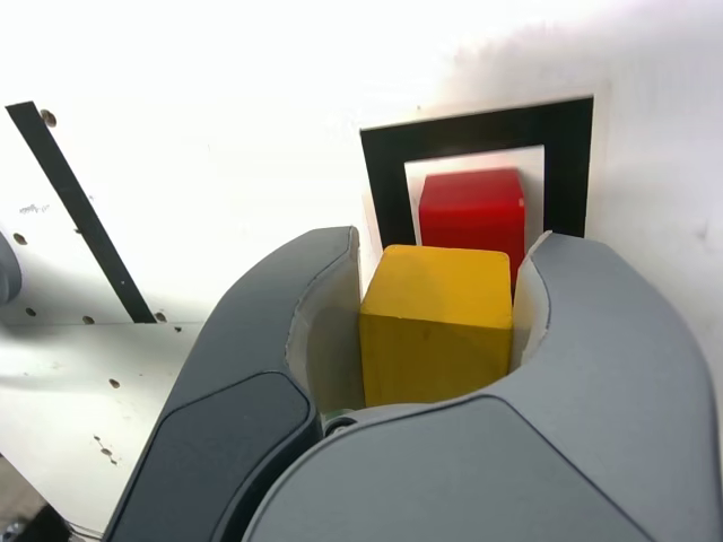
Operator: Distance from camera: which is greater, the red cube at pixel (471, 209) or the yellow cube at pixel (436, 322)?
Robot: The red cube.
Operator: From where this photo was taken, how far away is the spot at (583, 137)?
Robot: 18.4cm.
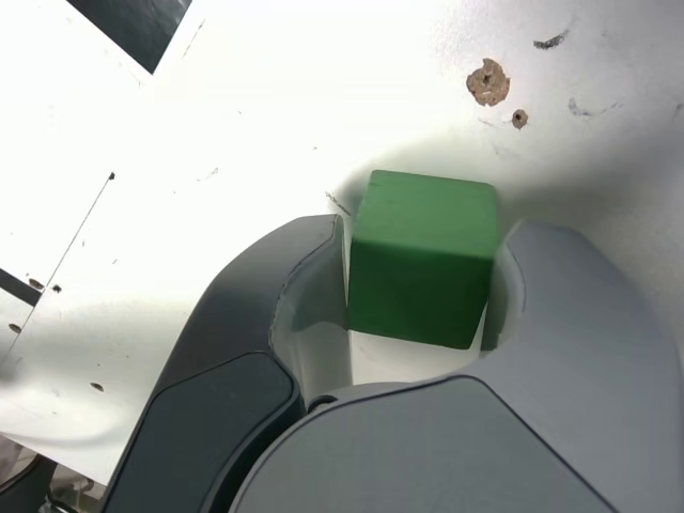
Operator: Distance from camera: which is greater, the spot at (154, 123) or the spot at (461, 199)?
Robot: The spot at (154, 123).
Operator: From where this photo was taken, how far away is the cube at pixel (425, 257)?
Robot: 10.8cm.
